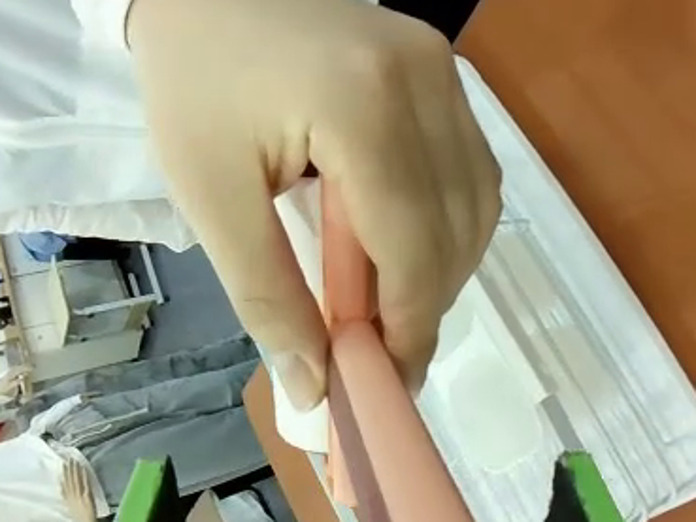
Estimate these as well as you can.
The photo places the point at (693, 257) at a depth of 17.0 in.
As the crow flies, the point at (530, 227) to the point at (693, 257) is 5.5 in.
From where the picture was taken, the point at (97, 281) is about 174.8 in away.
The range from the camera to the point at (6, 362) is 175.6 in.
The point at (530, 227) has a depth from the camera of 21.0 in.
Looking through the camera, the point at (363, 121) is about 7.6 in away.
